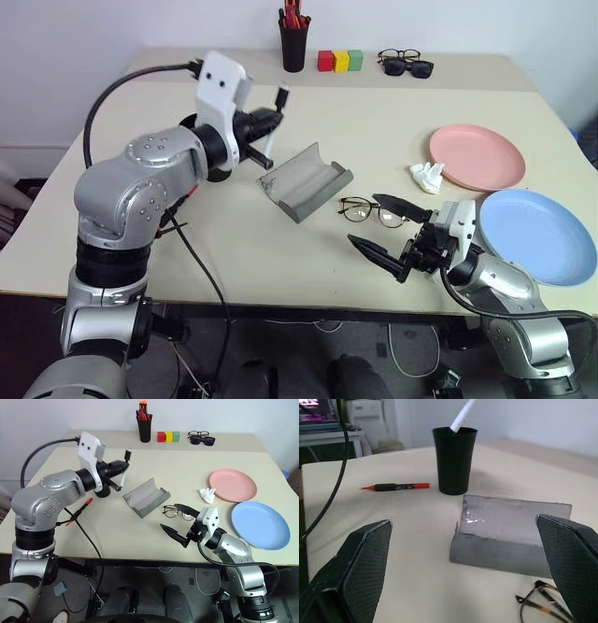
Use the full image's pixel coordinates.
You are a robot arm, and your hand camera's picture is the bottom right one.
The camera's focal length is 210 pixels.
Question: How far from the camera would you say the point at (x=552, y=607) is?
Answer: 0.194 m

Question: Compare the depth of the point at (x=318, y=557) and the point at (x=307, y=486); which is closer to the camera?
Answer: The point at (x=318, y=557)

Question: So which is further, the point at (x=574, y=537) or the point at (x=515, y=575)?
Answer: The point at (x=515, y=575)

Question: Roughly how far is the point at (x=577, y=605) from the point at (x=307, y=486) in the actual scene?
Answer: 0.501 m

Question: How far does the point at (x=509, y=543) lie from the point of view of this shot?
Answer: 0.227 m

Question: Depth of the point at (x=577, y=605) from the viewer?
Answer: 0.071 m

